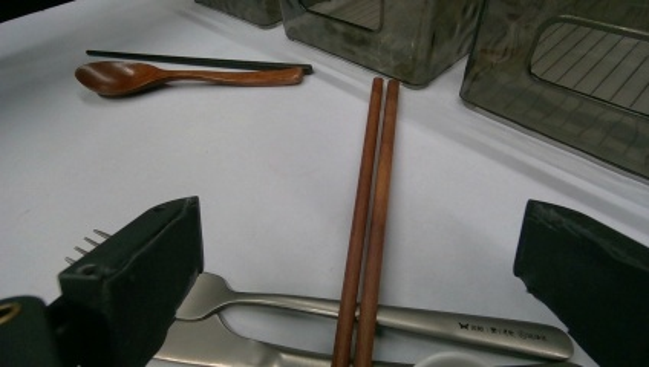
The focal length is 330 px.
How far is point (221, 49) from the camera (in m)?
0.303
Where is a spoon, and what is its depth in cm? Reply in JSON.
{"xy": [114, 78], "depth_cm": 25.8}
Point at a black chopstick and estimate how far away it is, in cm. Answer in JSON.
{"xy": [218, 63], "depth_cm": 28.2}
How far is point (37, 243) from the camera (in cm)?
17.5
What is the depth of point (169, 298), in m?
0.070
